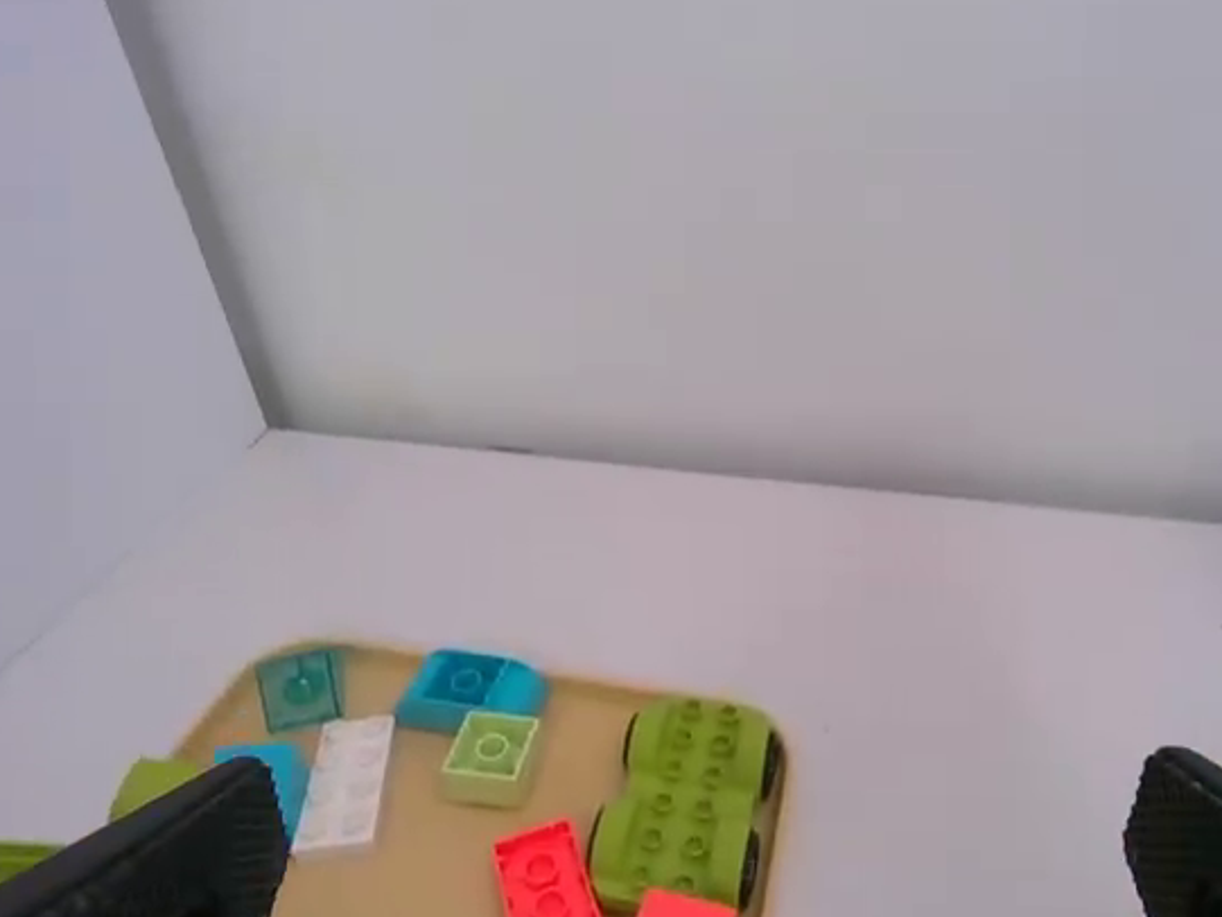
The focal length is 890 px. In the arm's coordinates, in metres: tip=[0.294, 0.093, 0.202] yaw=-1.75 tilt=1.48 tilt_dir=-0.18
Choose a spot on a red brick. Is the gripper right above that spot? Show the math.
Red brick: pixel (552, 904)
Spot straight below the gripper: below the image
Gap right in the image ≈ -0.065 m
Gap up in the image ≈ 0.129 m
Image right, in the arm's axes = (cos(yaw), sin(yaw)) = (cos(-1.75), sin(-1.75)) = (-0.178, -0.984)
Image up, in the arm's axes = (-sin(yaw), cos(yaw)) = (0.984, -0.178)
Move = gap right × image right + gap up × image up = -0.065 × (-0.178, -0.984) + 0.129 × (0.984, -0.178) = (0.139, 0.041) m
New position = tip + move = (0.294, 0.093) + (0.139, 0.041) = (0.433, 0.134) m
Length of the move = √(0.139² + 0.041²) = 0.145 m
Lined up (within 0.02 m)? 0.145 ≥ 0.02, so no
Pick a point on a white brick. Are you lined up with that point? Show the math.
White brick: pixel (344, 787)
Spot straight below the gripper: below the image
Gap right in the image ≈ -0.160 m
Gap up in the image ≈ 0.184 m
Image right, in the arm's axes = (cos(yaw), sin(yaw)) = (cos(-1.75), sin(-1.75)) = (-0.178, -0.984)
Image up, in the arm's axes = (-sin(yaw), cos(yaw)) = (0.984, -0.178)
Move = gap right × image right + gap up × image up = -0.160 × (-0.178, -0.984) + 0.184 × (0.984, -0.178) = (0.210, 0.125) m
New position = tip + move = (0.294, 0.093) + (0.210, 0.125) = (0.504, 0.218) m
Length of the move = √(0.210² + 0.125²) = 0.244 m
Lined up (within 0.02 m)? 0.244 ≥ 0.02, so no
